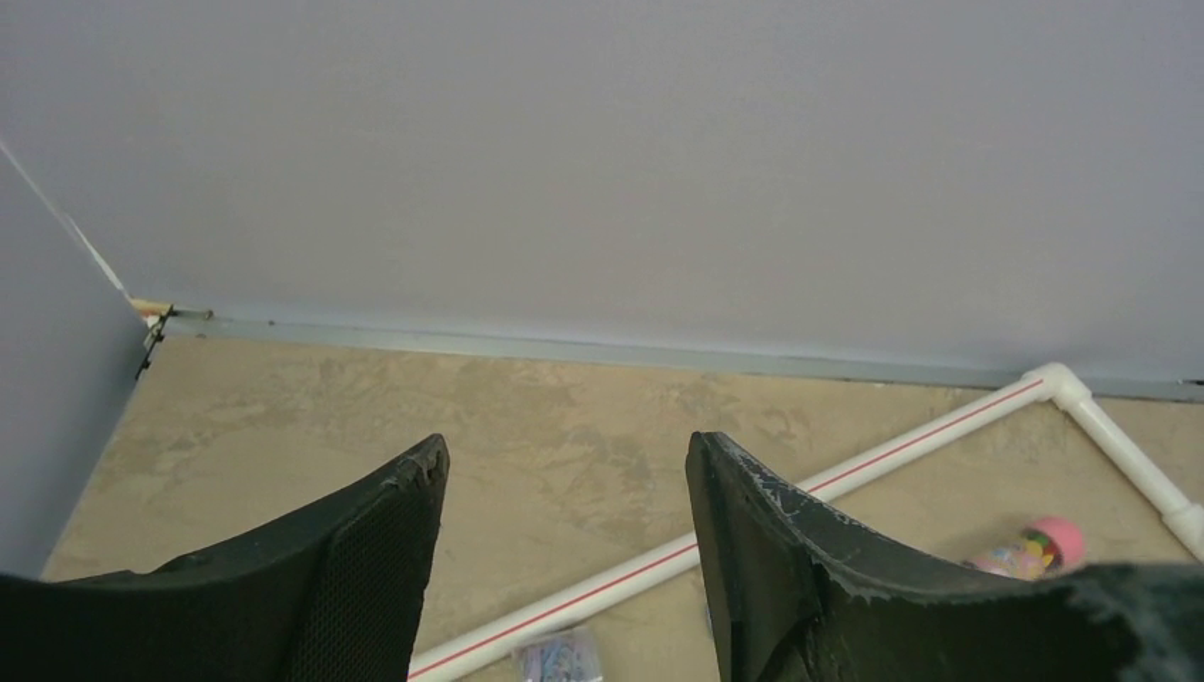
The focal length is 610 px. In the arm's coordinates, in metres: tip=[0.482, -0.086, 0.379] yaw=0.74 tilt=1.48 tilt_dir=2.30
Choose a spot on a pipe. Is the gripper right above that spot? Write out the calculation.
Pipe: at (582, 600)
Spot straight below the gripper: below the image
Offset right in the image ≈ 0.034 m
Offset up in the image ≈ 0.054 m
Image right, in the arm's axes = (cos(yaw), sin(yaw)) = (cos(0.74), sin(0.74)) = (0.738, 0.674)
Image up, in the arm's axes = (-sin(yaw), cos(yaw)) = (-0.674, 0.738)
Move = offset right × image right + offset up × image up = 0.034 × (0.738, 0.674) + 0.054 × (-0.674, 0.738) = (-0.011, 0.063) m
New position = tip + move = (0.482, -0.086) + (-0.011, 0.063) = (0.471, -0.023) m
Length of the move = √((-0.011)² + 0.063²) = 0.064 m
Lined up (within 0.02 m)? 0.064 ≥ 0.02, so no
